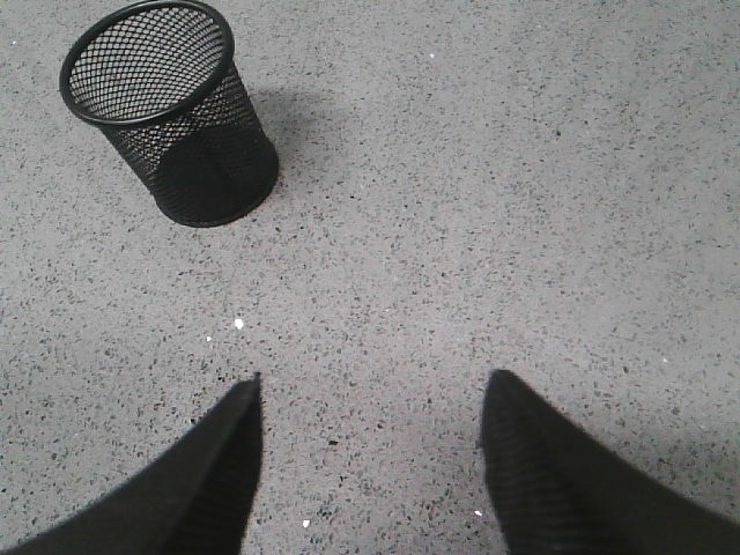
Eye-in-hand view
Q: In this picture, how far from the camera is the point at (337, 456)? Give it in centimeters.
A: about 27.3 centimeters
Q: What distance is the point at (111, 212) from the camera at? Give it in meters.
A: about 0.363 meters
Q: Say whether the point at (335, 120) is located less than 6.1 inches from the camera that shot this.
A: nope
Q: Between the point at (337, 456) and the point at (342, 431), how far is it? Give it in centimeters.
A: about 1.2 centimeters
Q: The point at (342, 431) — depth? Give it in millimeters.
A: about 278 millimeters
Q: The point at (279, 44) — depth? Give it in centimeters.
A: about 42.3 centimeters
